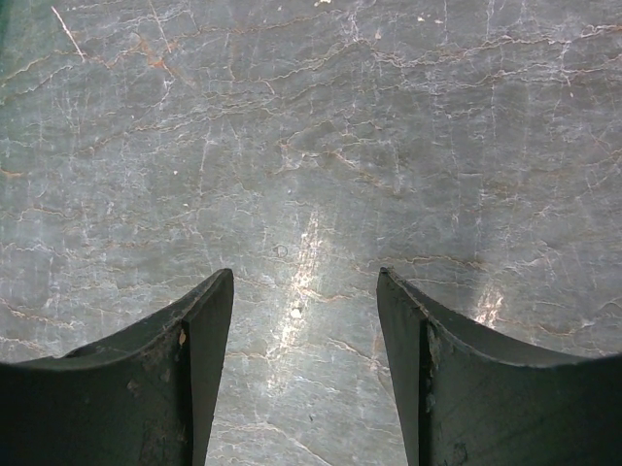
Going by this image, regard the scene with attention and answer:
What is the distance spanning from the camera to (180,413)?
88 mm

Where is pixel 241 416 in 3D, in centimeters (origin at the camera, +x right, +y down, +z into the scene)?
(-4.5, 12.3, 25.2)

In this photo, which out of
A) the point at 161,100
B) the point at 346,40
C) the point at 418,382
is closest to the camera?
the point at 418,382

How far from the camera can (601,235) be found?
0.188 meters

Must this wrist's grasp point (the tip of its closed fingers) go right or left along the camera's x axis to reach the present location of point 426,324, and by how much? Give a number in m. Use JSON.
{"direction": "right", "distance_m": 0.031}

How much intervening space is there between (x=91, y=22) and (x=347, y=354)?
1.092 feet

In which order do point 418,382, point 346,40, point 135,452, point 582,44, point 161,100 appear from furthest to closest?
1. point 161,100
2. point 346,40
3. point 582,44
4. point 418,382
5. point 135,452

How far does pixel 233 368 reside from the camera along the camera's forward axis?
256mm

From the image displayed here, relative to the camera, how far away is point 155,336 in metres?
0.085

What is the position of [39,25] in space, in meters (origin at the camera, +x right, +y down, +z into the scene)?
(-0.240, -0.185, 0.334)

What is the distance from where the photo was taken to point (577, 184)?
192 millimetres

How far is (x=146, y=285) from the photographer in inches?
11.16

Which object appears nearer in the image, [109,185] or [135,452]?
[135,452]

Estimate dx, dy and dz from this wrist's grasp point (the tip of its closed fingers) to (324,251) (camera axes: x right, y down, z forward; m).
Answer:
(0.011, -0.007, 0.087)

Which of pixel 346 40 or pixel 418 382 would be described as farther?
pixel 346 40

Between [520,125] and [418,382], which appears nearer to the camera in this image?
[418,382]

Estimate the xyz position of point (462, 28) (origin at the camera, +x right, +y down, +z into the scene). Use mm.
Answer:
(87, -117, 214)

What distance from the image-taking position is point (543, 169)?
0.648 feet

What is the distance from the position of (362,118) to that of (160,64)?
165 millimetres

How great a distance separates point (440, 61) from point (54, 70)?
319 millimetres

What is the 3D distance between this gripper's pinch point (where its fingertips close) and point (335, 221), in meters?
0.091

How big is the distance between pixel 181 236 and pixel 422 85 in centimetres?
18.9

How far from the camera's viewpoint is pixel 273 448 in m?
0.244

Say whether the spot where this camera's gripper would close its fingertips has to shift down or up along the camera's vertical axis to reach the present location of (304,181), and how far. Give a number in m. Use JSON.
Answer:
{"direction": "up", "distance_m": 0.052}

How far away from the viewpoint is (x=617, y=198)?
7.32 inches

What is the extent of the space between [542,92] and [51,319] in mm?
390

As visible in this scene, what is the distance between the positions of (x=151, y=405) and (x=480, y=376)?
0.060m
